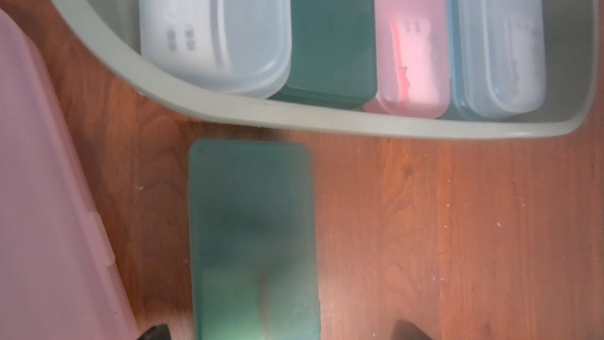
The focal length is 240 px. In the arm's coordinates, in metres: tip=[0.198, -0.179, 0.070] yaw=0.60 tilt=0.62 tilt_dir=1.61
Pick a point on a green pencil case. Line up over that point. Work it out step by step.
Green pencil case: pixel (254, 254)
Where the gripper would land: (259, 298)
Gap right in the image ≈ -0.004 m
Gap up in the image ≈ 0.023 m
Image right, in the arm's axes = (cos(yaw), sin(yaw)) = (cos(0.60), sin(0.60)) = (0.825, 0.565)
Image up, in the arm's axes = (-sin(yaw), cos(yaw)) = (-0.565, 0.825)
Move = gap right × image right + gap up × image up = -0.004 × (0.825, 0.565) + 0.023 × (-0.565, 0.825) = (-0.016, 0.017) m
Target = tip + move = (0.198, -0.179) + (-0.016, 0.017) = (0.182, -0.162) m
Length of the move = √((-0.016)² + 0.017²) = 0.023 m
Already lined up (within 0.02 m)? 0.023 ≥ 0.02, so no
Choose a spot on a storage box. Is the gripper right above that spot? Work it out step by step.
Storage box: pixel (316, 123)
Where the gripper would land: (259, 298)
Gap right in the image ≈ 0.013 m
Gap up in the image ≈ 0.079 m
Image right, in the arm's axes = (cos(yaw), sin(yaw)) = (cos(0.60), sin(0.60)) = (0.825, 0.565)
Image up, in the arm's axes = (-sin(yaw), cos(yaw)) = (-0.565, 0.825)
Move = gap right × image right + gap up × image up = 0.013 × (0.825, 0.565) + 0.079 × (-0.565, 0.825) = (-0.034, 0.073) m
Target = tip + move = (0.198, -0.179) + (-0.034, 0.073) = (0.164, -0.106) m
Length of the move = √((-0.034)² + 0.073²) = 0.081 m
Lined up (within 0.02 m)? 0.081 ≥ 0.02, so no
